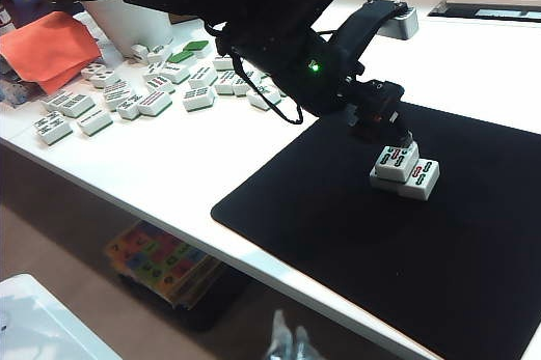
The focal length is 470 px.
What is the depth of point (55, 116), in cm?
80.9
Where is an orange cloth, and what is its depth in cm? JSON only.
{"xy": [47, 51], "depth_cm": 92.2}
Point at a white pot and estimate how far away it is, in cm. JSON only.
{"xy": [128, 25], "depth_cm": 93.9}
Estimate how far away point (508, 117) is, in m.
0.58
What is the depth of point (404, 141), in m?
0.48
